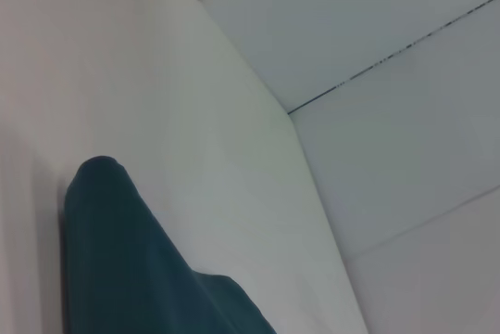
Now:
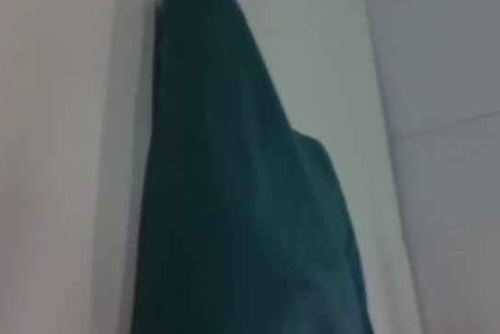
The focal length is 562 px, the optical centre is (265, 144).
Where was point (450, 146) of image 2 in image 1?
[403, 257]
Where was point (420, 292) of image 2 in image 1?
out of view
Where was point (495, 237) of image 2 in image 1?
out of view
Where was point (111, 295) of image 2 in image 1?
out of view
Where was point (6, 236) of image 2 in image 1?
out of view
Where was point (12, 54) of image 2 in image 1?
out of view
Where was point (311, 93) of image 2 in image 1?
[252, 245]
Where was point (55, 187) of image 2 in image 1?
out of view
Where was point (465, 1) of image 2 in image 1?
[384, 117]
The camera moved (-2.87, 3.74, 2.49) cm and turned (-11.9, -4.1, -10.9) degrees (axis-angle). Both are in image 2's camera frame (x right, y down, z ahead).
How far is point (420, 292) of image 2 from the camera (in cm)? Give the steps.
In image 1: out of view, so can't triangulate
Depth by eye ~ 90.9 cm
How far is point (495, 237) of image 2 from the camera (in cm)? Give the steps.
In image 1: out of view, so can't triangulate
Depth by eye ~ 89.8 cm
